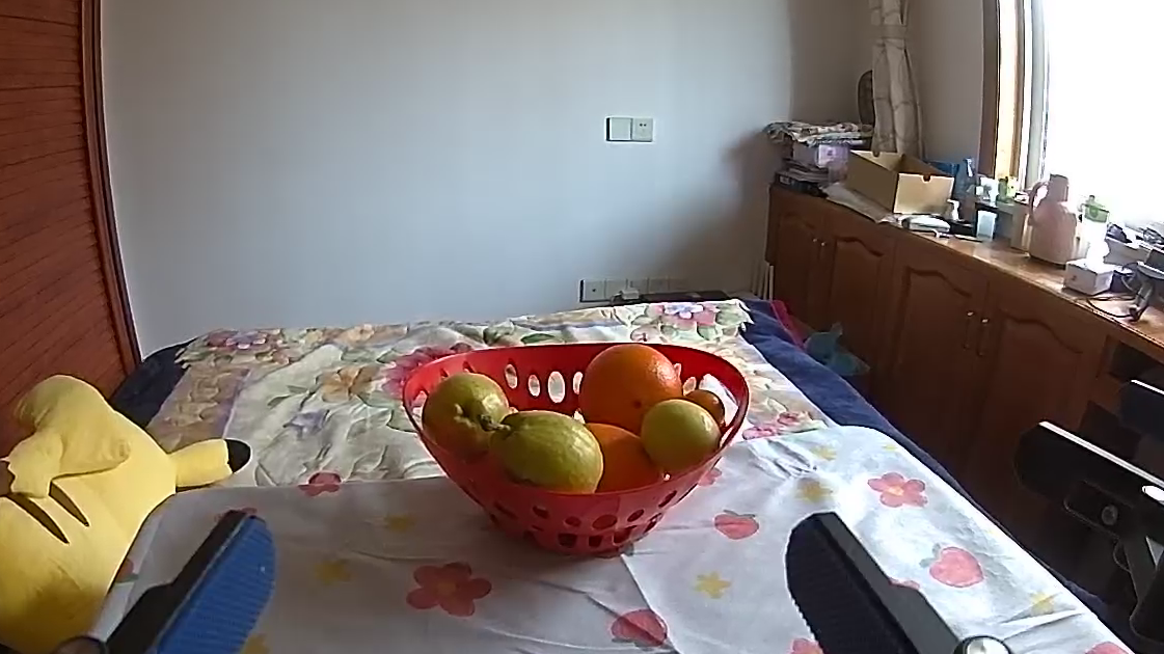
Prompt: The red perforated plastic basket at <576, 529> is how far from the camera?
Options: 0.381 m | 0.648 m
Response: 0.381 m

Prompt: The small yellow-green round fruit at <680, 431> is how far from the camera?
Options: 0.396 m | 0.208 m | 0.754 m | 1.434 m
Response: 0.396 m

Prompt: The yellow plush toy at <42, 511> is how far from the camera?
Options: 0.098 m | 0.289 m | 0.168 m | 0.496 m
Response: 0.496 m

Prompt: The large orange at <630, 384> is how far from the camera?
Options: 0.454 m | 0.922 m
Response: 0.454 m

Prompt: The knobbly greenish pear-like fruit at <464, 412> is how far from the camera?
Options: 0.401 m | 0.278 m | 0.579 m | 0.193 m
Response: 0.401 m

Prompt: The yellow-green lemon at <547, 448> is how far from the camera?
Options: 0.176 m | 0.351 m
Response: 0.351 m

